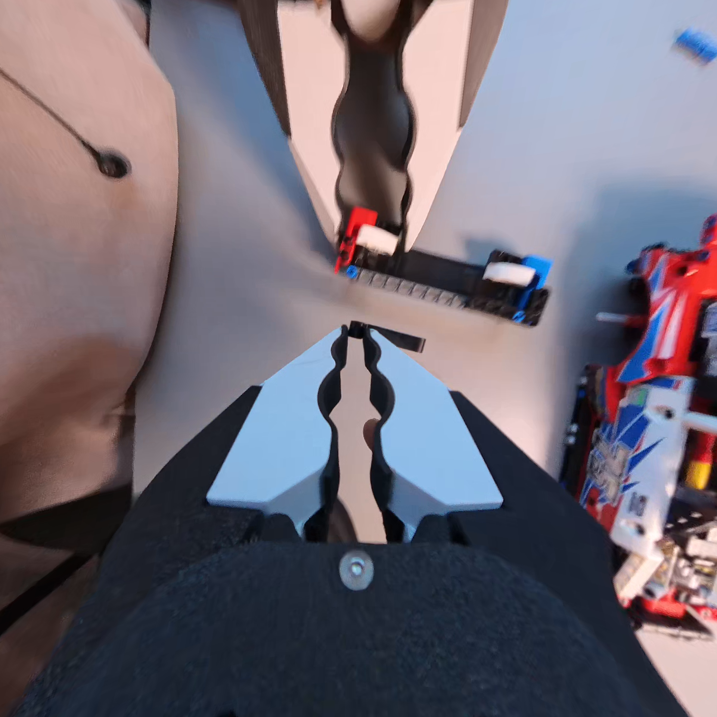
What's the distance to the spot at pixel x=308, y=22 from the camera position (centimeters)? Approx. 11.2 cm.
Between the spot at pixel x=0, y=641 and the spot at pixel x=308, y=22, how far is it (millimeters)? Approx. 2026 mm.
